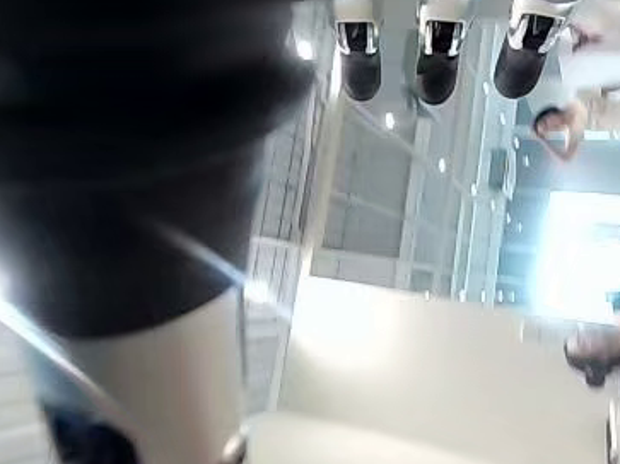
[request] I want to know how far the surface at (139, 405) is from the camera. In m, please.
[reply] about 0.079m
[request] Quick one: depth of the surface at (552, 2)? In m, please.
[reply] about 0.118m
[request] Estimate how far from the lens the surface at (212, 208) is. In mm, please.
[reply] about 66mm
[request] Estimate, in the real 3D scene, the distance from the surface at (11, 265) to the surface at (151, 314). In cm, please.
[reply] about 1.7cm
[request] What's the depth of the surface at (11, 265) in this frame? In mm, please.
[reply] about 66mm
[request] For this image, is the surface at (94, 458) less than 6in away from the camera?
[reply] yes
